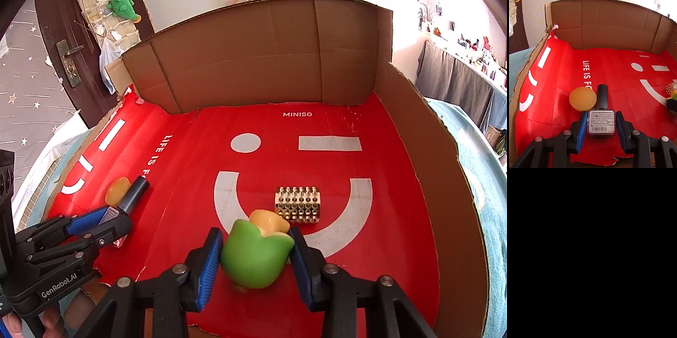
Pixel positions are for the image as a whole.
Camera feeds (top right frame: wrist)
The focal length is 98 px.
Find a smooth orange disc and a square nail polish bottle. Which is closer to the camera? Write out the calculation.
Smooth orange disc: pixel (582, 99), depth: about 12.8 cm
Square nail polish bottle: pixel (601, 122), depth: about 10.5 cm
Comparison: 10.5 < 12.8
Closer: square nail polish bottle
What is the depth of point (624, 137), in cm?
7.3
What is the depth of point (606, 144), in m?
0.109
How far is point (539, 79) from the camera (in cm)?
12.4
